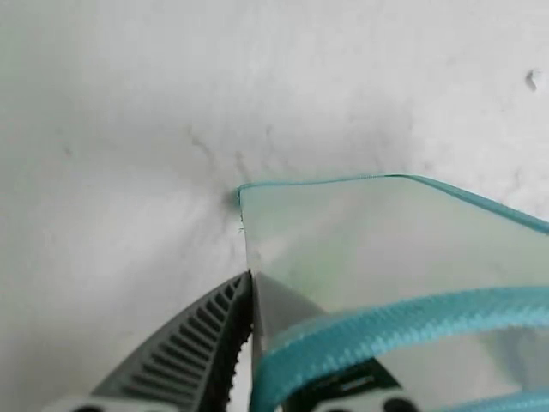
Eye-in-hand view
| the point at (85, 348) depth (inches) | 10.5 |
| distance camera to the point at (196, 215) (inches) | 10.8 |
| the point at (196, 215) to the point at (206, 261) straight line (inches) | 1.3 |
